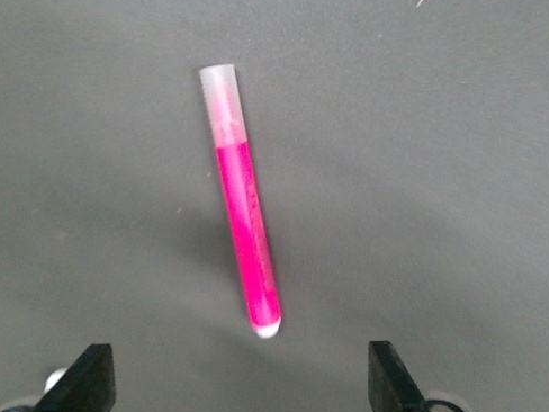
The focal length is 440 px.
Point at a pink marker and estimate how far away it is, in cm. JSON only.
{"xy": [217, 78], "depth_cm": 19.6}
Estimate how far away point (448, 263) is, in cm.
21.4
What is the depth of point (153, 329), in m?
0.24
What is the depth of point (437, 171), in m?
0.20
